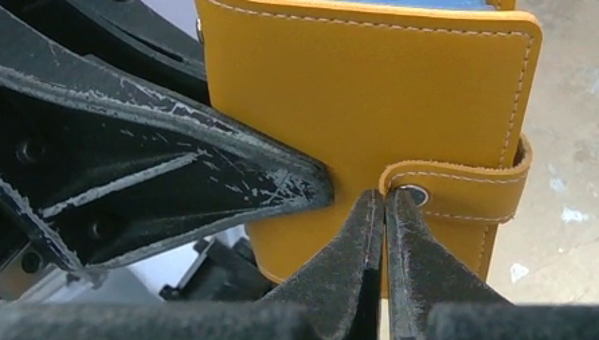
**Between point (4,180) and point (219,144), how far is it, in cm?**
My estimate is 5.7 cm.

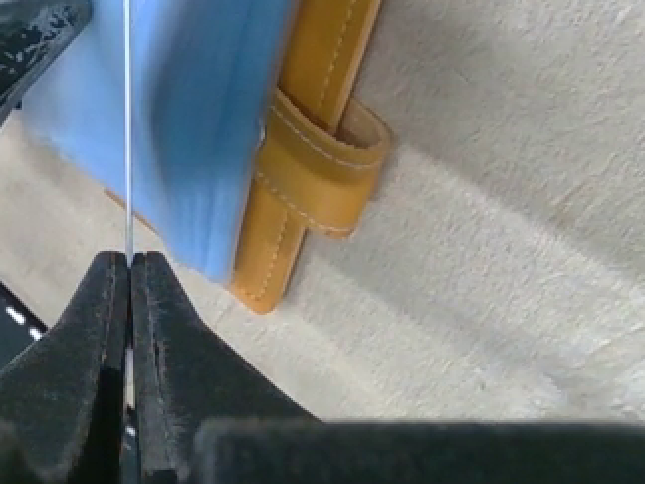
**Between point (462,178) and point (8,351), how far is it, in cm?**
My estimate is 20.3 cm.

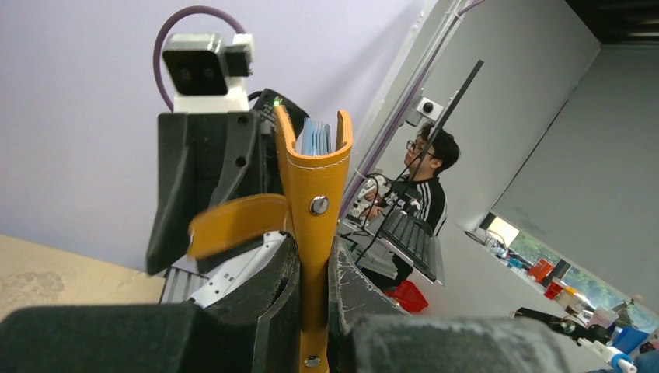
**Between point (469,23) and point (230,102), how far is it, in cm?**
My estimate is 257.4 cm.

